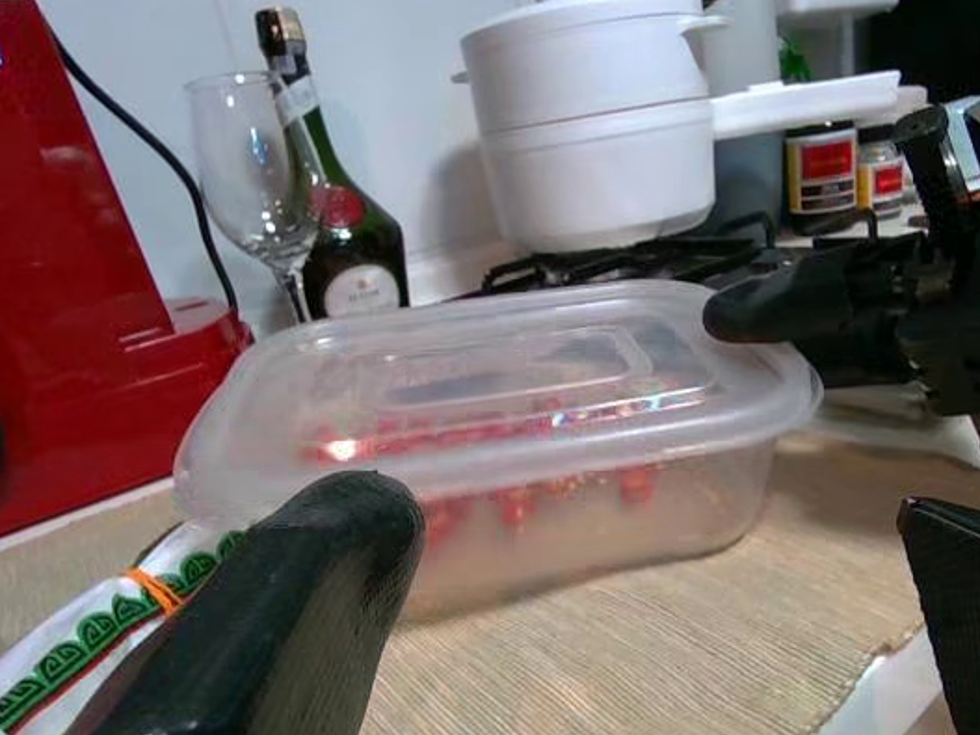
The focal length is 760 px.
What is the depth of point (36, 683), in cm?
19.2
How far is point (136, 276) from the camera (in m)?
0.40
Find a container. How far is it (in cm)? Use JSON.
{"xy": [571, 430], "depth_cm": 21.6}
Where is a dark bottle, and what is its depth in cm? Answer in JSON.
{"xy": [352, 274], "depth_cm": 53.5}
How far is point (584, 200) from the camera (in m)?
0.55
